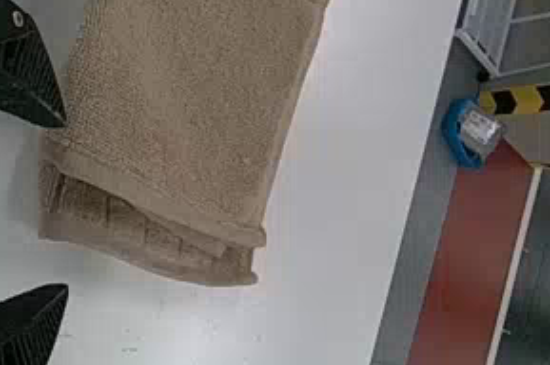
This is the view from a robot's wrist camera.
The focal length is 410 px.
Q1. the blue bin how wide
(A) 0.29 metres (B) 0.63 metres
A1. (A) 0.29 metres

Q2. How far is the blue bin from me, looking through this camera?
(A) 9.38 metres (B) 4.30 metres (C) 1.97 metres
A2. (C) 1.97 metres

